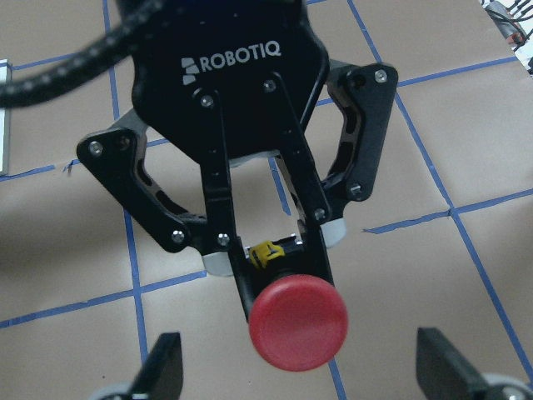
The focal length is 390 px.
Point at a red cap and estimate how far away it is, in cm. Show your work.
Pixel: (298, 316)
Endpoints: (254, 345), (342, 300)
Apparent size = √((342 - 254)² + (345 - 300)²) = 99 px
Physical size ≈ 3.9 cm
Distance = focal length × physical size / apparent size = 390 × 3.9 / 99 = 15.4 cm
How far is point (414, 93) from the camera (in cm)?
66.6
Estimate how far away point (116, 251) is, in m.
0.579
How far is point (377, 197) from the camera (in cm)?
59.3
